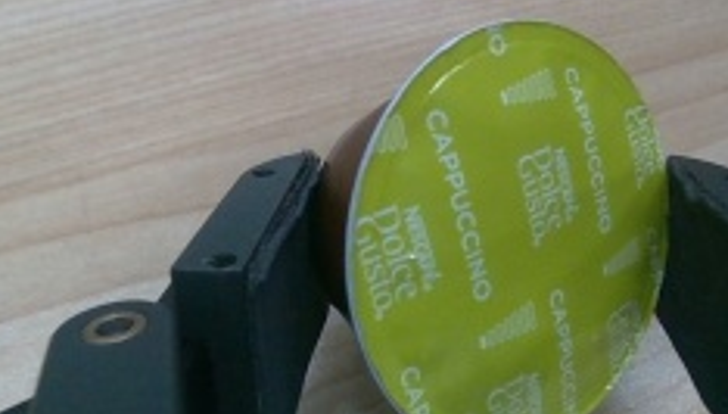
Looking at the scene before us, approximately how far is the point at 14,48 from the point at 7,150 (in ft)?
0.089

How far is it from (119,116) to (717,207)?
118 mm

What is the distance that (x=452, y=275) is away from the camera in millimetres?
67

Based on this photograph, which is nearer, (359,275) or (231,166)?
(359,275)

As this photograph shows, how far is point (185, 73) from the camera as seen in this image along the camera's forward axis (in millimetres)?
152

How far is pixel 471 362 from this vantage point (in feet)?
0.229

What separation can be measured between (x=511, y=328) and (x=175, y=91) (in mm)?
103

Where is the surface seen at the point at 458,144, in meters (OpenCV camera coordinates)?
(0.010, -0.006, 0.067)

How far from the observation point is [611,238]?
7.6 centimetres

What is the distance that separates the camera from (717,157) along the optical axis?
13.6 cm

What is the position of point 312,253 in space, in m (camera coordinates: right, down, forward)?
(-0.006, 0.006, 0.087)

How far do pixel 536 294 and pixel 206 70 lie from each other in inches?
4.07

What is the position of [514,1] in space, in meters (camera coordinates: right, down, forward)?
(0.036, -0.049, 0.159)

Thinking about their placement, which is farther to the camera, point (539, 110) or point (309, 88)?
point (309, 88)

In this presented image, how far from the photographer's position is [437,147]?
66 millimetres

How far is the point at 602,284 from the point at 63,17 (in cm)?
13.7

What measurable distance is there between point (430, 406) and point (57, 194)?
9.8cm

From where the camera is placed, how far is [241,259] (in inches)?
2.67

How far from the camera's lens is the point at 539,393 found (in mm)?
74

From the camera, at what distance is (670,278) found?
0.083 m

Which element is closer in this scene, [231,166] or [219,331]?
[219,331]
